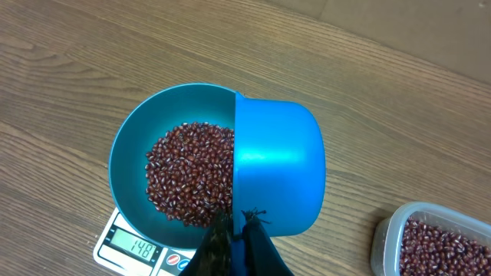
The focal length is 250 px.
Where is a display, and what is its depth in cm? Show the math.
Pixel: (125, 241)
Edges: (114, 235), (152, 254)
Size in the image = √((152 − 114)² + (254 − 235)²) = 42 px
Physical size ≈ 5.0 cm
Distance from the camera = focal length × physical size / size in the image = 250 × 5.0 / 42 = 29.8 cm
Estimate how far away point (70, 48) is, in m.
0.39
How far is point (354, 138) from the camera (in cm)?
37.8
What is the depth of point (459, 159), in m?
0.38
